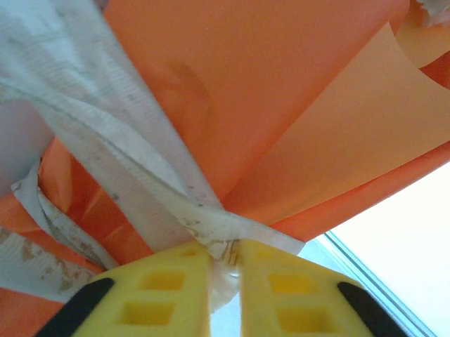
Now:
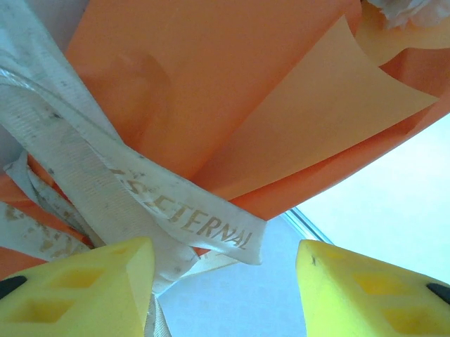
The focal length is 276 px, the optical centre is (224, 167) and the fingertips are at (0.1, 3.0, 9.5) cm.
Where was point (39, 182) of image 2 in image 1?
[52, 208]
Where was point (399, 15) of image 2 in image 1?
[444, 12]
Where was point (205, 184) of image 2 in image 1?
[240, 204]
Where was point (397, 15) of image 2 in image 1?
[442, 11]
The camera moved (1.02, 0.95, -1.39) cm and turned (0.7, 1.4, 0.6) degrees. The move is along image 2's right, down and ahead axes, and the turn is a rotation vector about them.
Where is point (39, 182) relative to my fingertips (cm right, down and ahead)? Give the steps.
Same point in image 1: (52, 208)
Lens distortion: small
With the camera's turn undone = (52, 208) rotated by (-0.7, -1.4, -0.6) degrees = (43, 214)
Disparity in y = 214 - 182 = 32 px
Pixels from centre = 214 - 167 = 47 px
Depth = (focal length * move down - pixels from centre * move ahead) / disparity = (276 * 0.95 - 47 * (-1.39)) / 32 = (262.2 - (-65.33)) / 32 = 327.53 / 32 = 10.2 cm
Right of the camera = (x - centre x) * depth / focal length = (39 - 224) * 10.2 / 276 = -6.8 cm
Down from the camera = (y - centre y) * depth / focal length = (182 - 167) * 10.2 / 276 = 0.6 cm
Offset = (right, down, depth) - fingertips = (-6.8, 0.6, 10.2) - (0.1, 3.0, 9.5) = (-6.9, -2.4, 0.7) cm
Is that point where the fingertips would close? no
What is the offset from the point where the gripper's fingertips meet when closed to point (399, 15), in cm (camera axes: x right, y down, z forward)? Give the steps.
Same point in image 1: (444, 12)
Lens distortion: small
With the camera's turn undone = (444, 12) rotated by (-0.7, -1.4, -0.6) degrees = (430, 17)
Disparity in x = 430 - 399 = 31 px
Pixels from centre = 430 - 224 = 206 px
Depth = (focal length * move right - pixels from centre * move ahead) / disparity = (276 * 1.02 - 206 * (-1.39)) / 31 = (281.52 - (-286.34)) / 31 = 567.86 / 31 = 18.3 cm
Right of the camera: about 11.8 cm
Down from the camera: about -10.2 cm
Offset = (right, down, depth) - fingertips = (11.8, -10.2, 18.3) - (0.1, 3.0, 9.5) = (11.7, -13.2, 8.8) cm
Is that point where the fingertips would close? no
